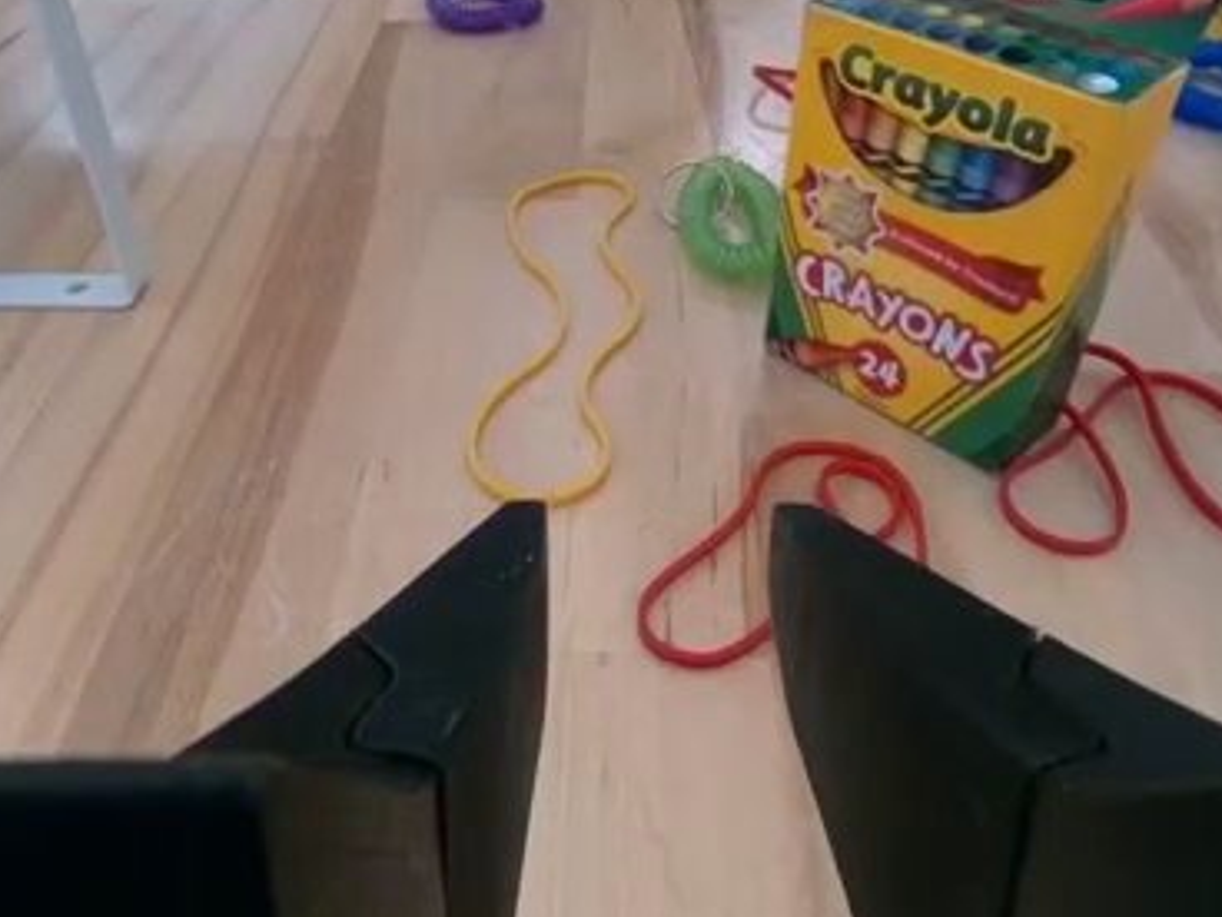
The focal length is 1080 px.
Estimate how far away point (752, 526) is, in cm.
24.6
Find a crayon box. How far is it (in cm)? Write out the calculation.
Location: (991, 81)
Endpoints: (798, 95), (1125, 226)
Size in pixels = sqrt((1125 - 798)^2 + (226 - 95)^2) = 352 px
Real size: about 7.4 cm
Depth = focal length * real size / size in pixels = 1080 * 7.4 / 352 = 22.7 cm
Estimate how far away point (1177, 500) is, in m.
0.249
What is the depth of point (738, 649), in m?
0.219
